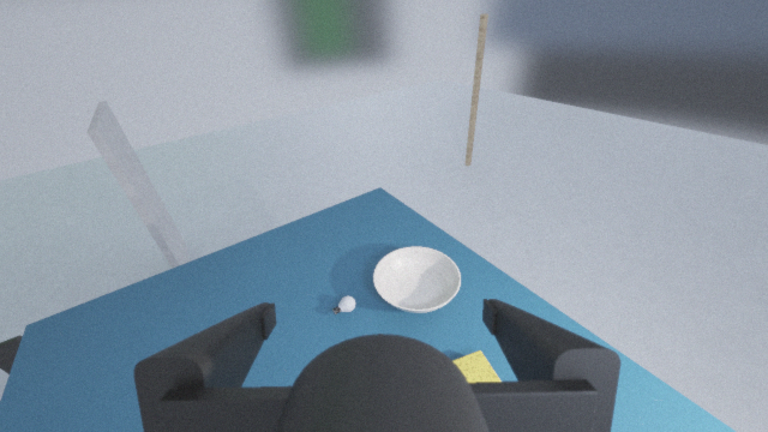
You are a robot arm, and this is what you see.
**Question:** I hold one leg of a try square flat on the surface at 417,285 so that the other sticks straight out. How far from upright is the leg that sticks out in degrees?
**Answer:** 0 deg

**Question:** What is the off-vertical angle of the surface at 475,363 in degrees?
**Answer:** 90 deg

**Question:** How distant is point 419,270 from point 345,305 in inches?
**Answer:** 7.3 inches

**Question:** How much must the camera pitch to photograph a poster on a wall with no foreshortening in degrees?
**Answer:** 35 deg

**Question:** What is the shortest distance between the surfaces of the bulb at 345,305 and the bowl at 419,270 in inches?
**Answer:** 2.1 inches

